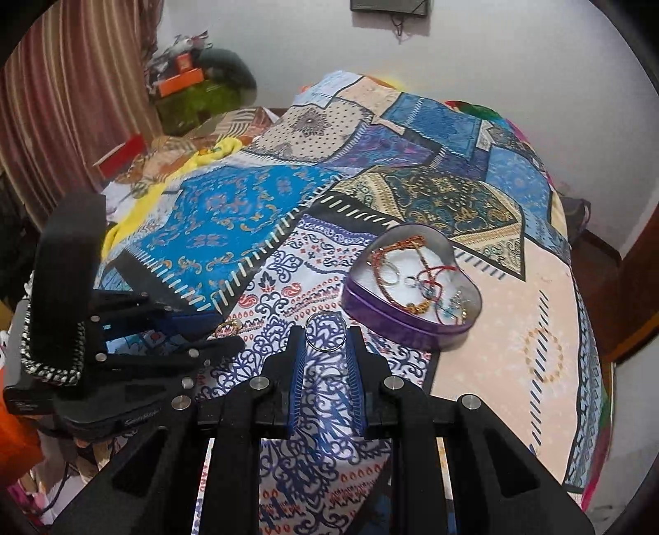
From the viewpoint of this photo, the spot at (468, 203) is 25.9cm away.
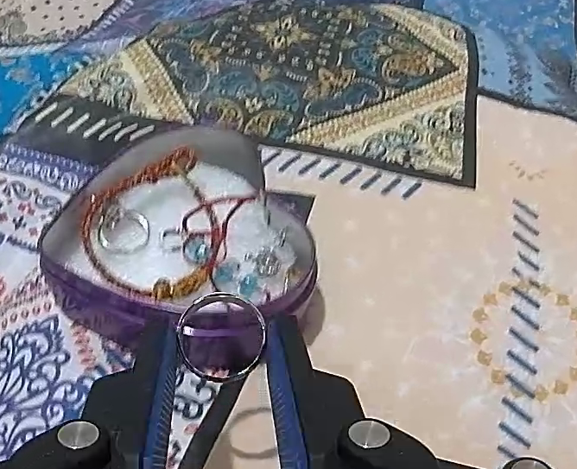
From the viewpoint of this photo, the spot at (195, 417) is 16.7cm away.
